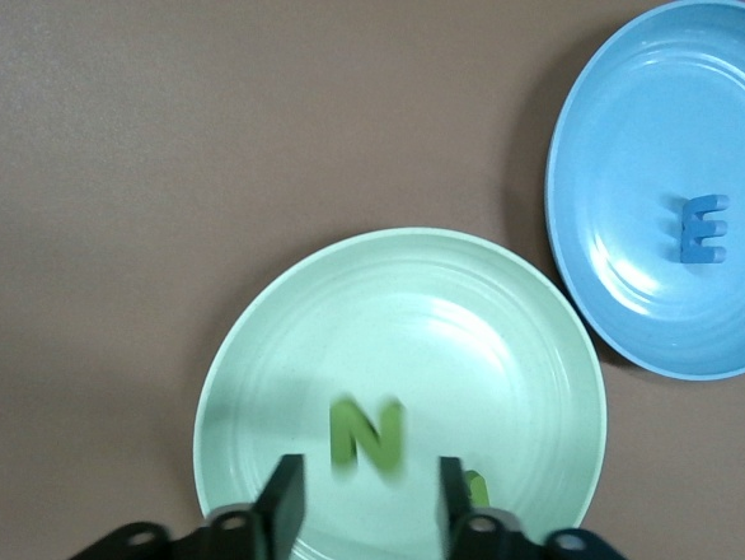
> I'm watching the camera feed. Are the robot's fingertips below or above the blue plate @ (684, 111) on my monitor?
In the picture, the robot's fingertips are below the blue plate @ (684, 111).
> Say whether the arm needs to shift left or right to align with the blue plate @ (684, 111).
Looks like right.
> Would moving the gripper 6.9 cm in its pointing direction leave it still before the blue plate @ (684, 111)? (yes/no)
Yes.
